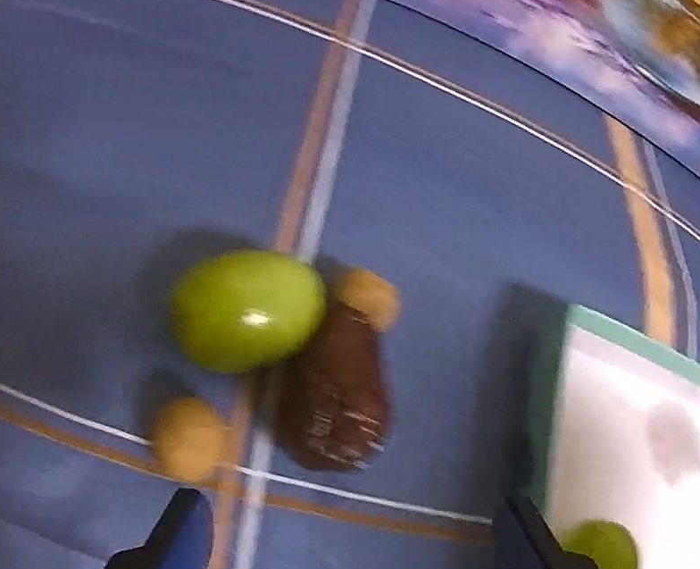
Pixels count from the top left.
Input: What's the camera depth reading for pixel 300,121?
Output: 9.7 inches
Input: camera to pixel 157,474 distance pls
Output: 6.4 inches
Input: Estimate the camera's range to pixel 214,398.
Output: 7.2 inches
